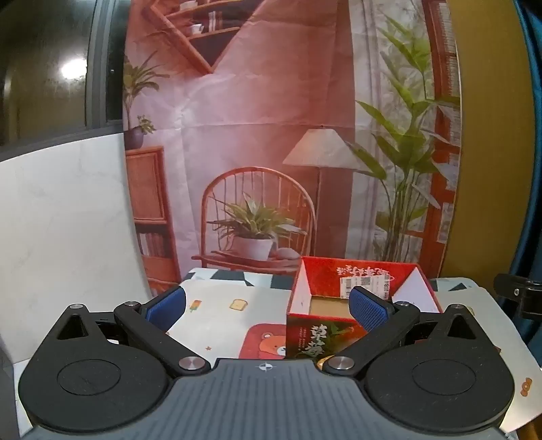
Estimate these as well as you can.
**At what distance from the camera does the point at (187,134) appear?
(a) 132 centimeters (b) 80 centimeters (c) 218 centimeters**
b

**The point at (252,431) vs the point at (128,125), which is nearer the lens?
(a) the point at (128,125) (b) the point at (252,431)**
b

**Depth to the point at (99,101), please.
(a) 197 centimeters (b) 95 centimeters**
b

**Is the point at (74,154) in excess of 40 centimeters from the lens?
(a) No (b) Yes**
b

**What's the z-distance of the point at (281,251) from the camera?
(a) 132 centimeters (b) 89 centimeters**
b

